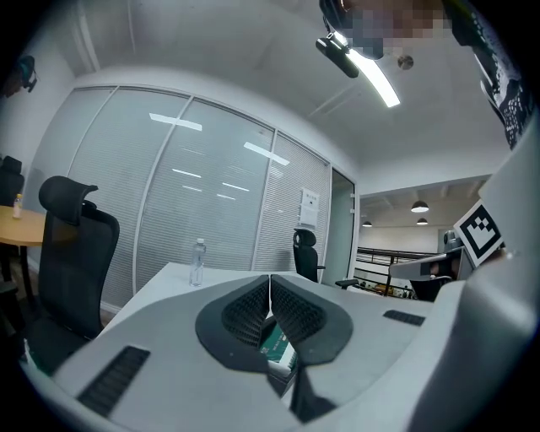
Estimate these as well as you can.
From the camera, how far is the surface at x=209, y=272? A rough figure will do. approximately 0.7 meters
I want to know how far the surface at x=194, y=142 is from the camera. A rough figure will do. approximately 1.0 meters
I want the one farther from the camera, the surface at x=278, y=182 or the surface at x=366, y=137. the surface at x=366, y=137
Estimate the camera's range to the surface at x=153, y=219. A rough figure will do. approximately 0.8 meters
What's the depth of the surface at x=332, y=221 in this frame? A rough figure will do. approximately 2.4 meters
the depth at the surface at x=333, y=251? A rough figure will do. approximately 2.3 meters
